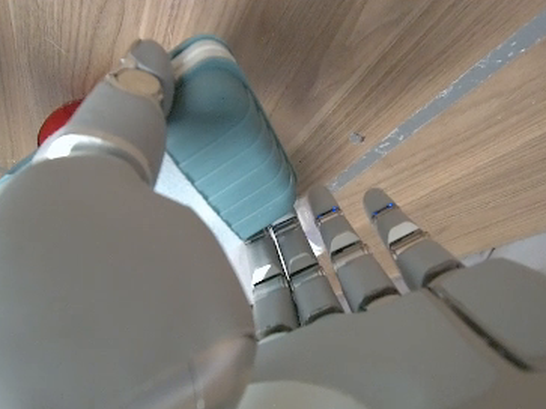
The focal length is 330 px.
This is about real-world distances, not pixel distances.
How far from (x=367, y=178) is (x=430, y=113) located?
109 mm

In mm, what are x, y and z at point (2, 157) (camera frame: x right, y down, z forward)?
(-418, -65, 534)

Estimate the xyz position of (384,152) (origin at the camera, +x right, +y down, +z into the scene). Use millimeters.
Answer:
(124, -52, 375)

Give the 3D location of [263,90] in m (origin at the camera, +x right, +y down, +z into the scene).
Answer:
(-0.009, -0.101, 0.338)

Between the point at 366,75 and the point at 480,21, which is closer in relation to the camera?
the point at 480,21

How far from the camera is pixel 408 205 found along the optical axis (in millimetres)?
444

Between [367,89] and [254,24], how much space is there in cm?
11.2

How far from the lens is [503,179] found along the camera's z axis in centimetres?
37.3

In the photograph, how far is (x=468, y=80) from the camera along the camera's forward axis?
0.29 meters

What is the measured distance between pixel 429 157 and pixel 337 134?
104mm

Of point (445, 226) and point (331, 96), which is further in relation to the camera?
point (445, 226)

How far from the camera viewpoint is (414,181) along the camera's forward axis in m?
0.40

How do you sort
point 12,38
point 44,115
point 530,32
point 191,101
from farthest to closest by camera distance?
point 44,115, point 12,38, point 530,32, point 191,101

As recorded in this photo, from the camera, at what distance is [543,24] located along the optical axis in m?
0.24

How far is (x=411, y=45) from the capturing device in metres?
0.28

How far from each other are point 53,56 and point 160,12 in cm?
14.1

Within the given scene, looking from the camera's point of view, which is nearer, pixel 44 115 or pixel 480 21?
pixel 480 21

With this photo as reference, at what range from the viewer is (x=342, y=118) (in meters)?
0.35

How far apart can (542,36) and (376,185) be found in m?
0.20

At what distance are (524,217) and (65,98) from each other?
0.57 m

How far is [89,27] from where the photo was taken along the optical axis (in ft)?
1.04

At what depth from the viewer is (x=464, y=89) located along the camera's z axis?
0.971ft

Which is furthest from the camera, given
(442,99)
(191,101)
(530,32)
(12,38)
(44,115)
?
(44,115)
